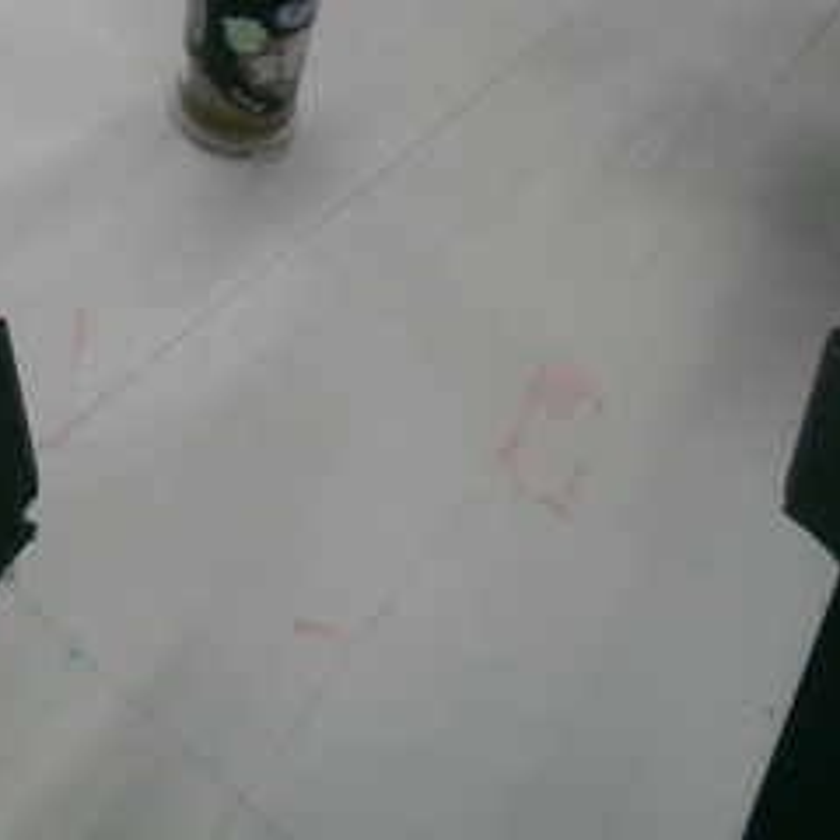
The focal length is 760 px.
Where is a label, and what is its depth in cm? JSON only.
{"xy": [246, 33], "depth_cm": 21.0}
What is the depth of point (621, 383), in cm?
25.2
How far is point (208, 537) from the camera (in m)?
0.19
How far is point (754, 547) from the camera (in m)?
0.24
